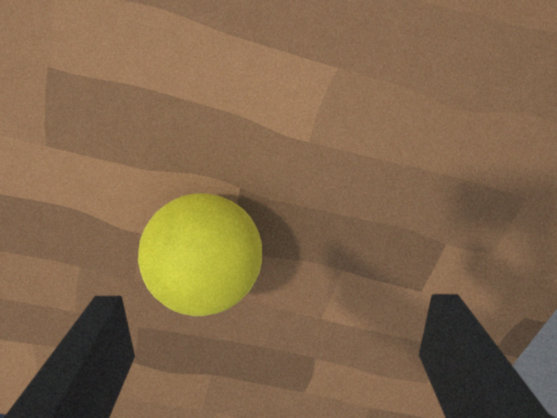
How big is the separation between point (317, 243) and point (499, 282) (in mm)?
132

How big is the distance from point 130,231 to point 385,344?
202 millimetres

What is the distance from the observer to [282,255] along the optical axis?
256mm

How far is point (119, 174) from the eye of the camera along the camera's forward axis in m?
0.23

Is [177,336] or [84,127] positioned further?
[177,336]

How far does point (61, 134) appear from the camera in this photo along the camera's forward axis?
0.22 m

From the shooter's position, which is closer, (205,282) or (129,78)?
(205,282)

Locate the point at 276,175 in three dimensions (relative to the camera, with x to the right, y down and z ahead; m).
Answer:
(-0.001, -0.020, 0.230)

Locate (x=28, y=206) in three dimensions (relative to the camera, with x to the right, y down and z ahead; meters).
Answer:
(-0.154, -0.001, 0.238)

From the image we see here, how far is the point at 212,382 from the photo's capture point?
0.31m

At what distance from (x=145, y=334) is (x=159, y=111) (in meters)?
0.17

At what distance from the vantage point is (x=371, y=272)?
0.26 meters

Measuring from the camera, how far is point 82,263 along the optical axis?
0.26 meters

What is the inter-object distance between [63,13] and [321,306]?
9.09 inches

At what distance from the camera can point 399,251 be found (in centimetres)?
25.5

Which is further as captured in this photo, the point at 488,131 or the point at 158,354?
the point at 158,354

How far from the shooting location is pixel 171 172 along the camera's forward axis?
22.8 centimetres
